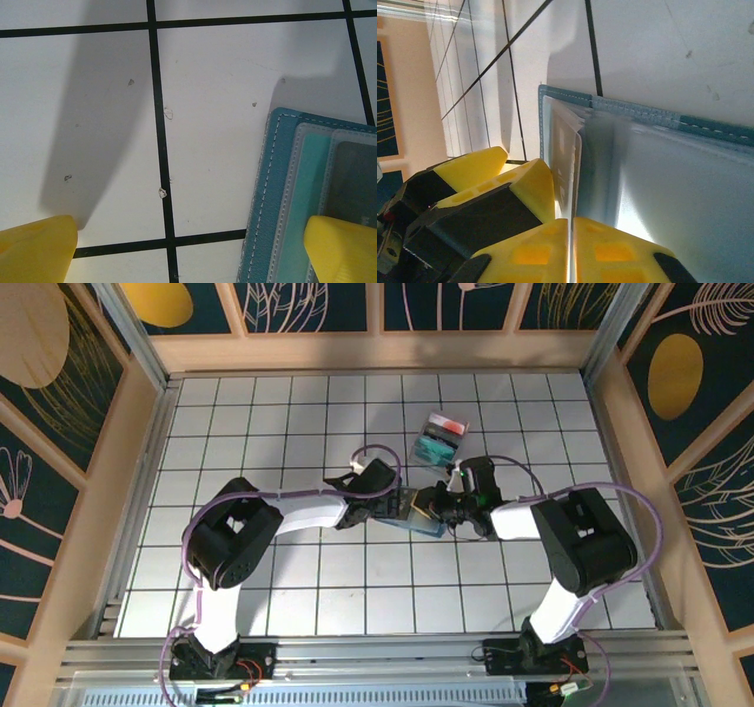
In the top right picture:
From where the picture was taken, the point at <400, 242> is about 130 millimeters away.
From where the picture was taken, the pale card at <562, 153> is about 125 millimeters away.
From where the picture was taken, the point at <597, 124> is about 108 millimeters away.
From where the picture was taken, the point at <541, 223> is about 116 millimeters away.
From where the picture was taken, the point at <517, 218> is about 109 millimeters away.
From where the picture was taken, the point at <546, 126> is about 155 millimeters away.
